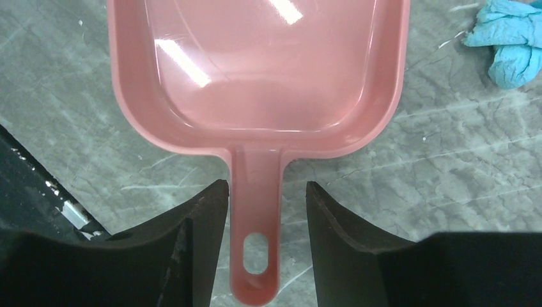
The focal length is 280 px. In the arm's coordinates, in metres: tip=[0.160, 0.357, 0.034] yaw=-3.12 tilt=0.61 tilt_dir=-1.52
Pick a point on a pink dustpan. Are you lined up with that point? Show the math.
Pink dustpan: at (255, 64)
Going straight down, the gripper lands at: (265, 187)
Offset right in the image ≈ -0.006 m
Offset up in the image ≈ 0.064 m
Image right, in the arm's axes = (cos(yaw), sin(yaw)) = (cos(-3.12), sin(-3.12)) = (-1.000, -0.022)
Image up, in the arm's axes = (-sin(yaw), cos(yaw)) = (0.022, -1.000)
Move = offset right × image right + offset up × image up = -0.006 × (-1.000, -0.022) + 0.064 × (0.022, -1.000) = (0.007, -0.064) m
Target = tip + move = (0.160, 0.357) + (0.007, -0.064) = (0.167, 0.293) m
Distance to move = √(0.007² + (-0.064)²) = 0.064 m
Lined up (within 0.02 m)? 0.064 ≥ 0.02, so no
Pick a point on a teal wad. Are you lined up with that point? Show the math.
Teal wad: at (508, 45)
Going straight down, the gripper lands at: (265, 187)
Offset right in the image ≈ 0.122 m
Offset up in the image ≈ 0.073 m
Image right, in the arm's axes = (cos(yaw), sin(yaw)) = (cos(-3.12), sin(-3.12)) = (-1.000, -0.022)
Image up, in the arm's axes = (-sin(yaw), cos(yaw)) = (0.022, -1.000)
Move = offset right × image right + offset up × image up = 0.122 × (-1.000, -0.022) + 0.073 × (0.022, -1.000) = (-0.120, -0.076) m
Target = tip + move = (0.160, 0.357) + (-0.120, -0.076) = (0.040, 0.281) m
Distance to move = √((-0.120)² + (-0.076)²) = 0.142 m
Lined up (within 0.02 m)? 0.142 ≥ 0.02, so no
